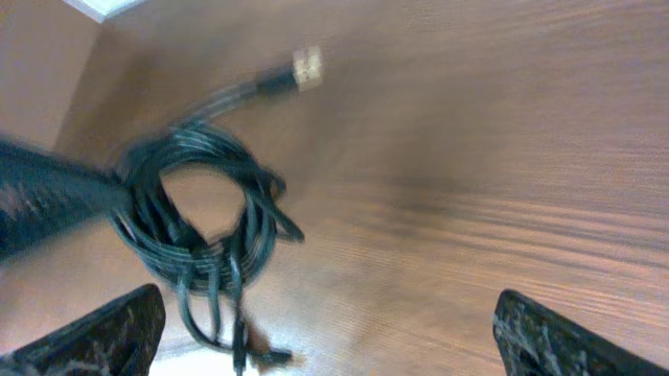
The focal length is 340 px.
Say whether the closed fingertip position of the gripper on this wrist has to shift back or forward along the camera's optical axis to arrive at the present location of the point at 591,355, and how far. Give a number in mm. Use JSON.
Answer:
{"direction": "back", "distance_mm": 32}

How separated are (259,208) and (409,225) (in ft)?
0.410

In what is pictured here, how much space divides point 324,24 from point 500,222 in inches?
11.13

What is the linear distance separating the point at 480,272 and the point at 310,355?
152 mm

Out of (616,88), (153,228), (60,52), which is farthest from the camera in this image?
(60,52)

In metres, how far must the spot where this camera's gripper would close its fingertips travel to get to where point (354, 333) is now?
0.190

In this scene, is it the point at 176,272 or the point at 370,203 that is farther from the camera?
the point at 370,203

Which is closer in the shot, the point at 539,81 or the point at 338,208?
the point at 539,81

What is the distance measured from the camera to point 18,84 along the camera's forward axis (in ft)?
2.289

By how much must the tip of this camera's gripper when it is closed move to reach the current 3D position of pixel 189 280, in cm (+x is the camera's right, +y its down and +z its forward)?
(-8.5, 2.1, 10.8)

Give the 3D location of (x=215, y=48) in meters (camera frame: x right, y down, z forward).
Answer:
(-0.167, -0.199, 0.487)

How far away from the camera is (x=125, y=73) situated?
634 millimetres

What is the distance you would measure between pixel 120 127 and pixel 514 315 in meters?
0.659

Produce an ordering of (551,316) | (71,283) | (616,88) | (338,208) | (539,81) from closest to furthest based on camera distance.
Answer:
(551,316) → (616,88) → (539,81) → (338,208) → (71,283)

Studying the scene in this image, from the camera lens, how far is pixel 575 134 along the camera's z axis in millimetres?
223

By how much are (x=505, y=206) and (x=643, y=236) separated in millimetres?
73

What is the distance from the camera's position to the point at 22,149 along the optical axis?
0.164 m

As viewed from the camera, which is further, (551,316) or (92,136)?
(92,136)

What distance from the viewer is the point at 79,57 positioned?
784 millimetres

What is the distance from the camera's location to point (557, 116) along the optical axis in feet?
0.759

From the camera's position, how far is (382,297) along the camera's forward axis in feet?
0.859

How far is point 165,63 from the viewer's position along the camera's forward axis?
558mm

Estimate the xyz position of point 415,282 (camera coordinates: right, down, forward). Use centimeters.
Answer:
(6.2, 7.1, 25.1)

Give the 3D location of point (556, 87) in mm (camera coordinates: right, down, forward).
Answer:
(158, -70, 236)

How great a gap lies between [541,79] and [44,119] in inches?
36.37

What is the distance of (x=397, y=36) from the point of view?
322 millimetres

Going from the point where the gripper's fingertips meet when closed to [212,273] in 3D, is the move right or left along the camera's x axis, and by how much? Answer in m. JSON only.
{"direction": "left", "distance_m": 0.071}
